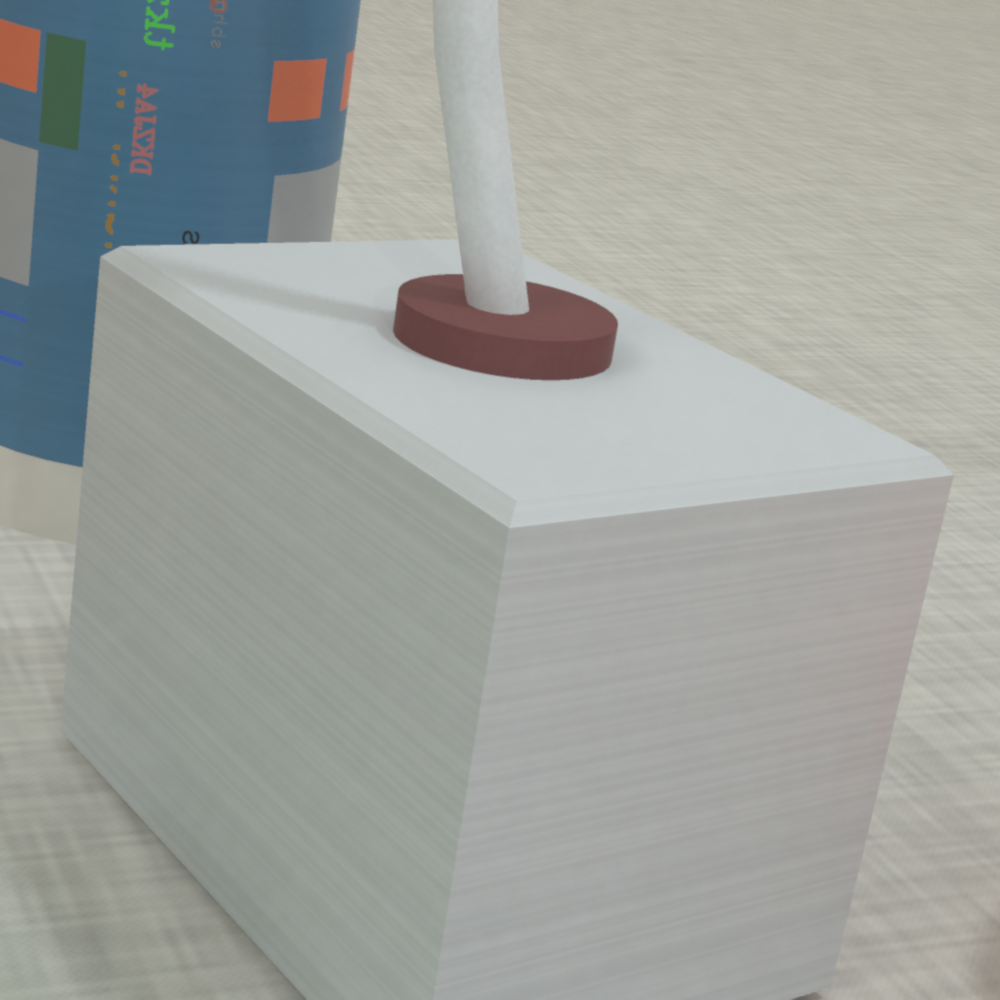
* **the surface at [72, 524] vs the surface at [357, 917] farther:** The surface at [72, 524].
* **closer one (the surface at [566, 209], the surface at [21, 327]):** The surface at [21, 327].
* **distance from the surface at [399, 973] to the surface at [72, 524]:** 6.4 inches.
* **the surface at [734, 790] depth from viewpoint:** 9.8 inches.
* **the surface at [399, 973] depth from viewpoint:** 9.3 inches.
